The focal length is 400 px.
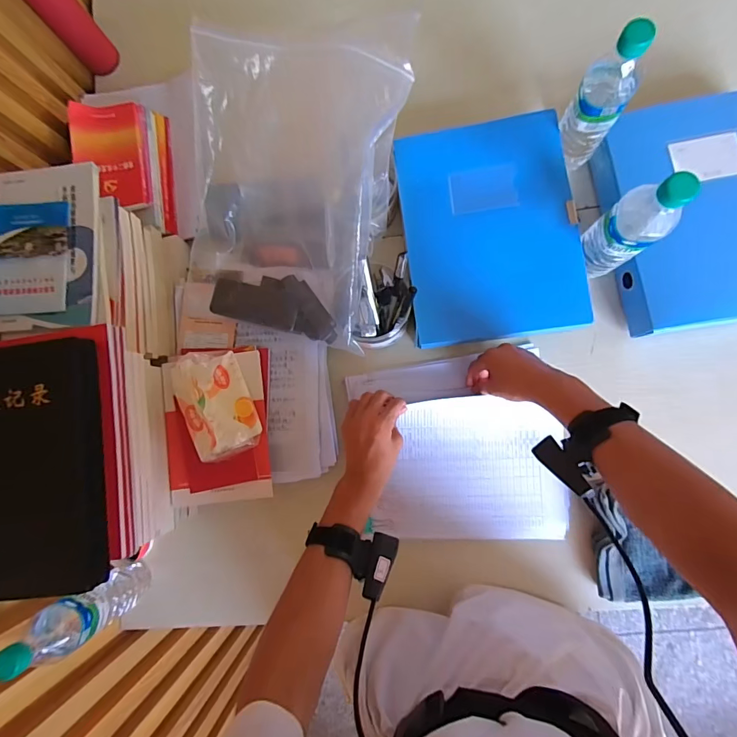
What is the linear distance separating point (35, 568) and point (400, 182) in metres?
0.774

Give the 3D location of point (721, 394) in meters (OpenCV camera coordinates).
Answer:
(0.524, 0.037, 0.611)

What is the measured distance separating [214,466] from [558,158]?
25.56 inches

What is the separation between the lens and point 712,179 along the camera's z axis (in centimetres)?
56.9

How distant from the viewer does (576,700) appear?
40.4 centimetres

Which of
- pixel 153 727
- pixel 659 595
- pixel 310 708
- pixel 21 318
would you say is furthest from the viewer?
pixel 153 727

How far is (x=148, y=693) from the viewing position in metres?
0.689

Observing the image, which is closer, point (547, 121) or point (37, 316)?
point (37, 316)

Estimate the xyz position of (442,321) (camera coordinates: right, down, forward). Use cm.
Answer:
(10.5, -6.8, 57.2)

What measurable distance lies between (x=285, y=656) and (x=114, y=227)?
549mm

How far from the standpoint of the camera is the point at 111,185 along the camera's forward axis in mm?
626

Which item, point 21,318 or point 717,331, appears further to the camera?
point 717,331

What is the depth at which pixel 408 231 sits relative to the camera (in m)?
0.580

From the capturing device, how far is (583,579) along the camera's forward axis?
1.907 ft

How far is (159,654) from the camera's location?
729mm

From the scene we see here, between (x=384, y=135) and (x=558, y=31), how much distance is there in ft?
1.491

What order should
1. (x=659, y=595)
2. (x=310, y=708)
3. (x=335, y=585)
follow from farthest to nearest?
(x=659, y=595)
(x=335, y=585)
(x=310, y=708)

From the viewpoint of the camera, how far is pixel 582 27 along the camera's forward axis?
680mm

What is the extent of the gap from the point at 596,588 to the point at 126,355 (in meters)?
0.705

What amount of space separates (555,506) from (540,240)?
382mm

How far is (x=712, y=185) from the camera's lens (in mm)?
570

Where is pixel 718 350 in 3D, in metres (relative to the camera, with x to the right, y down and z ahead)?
(0.513, -0.027, 0.603)

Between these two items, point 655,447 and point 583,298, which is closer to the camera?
point 655,447
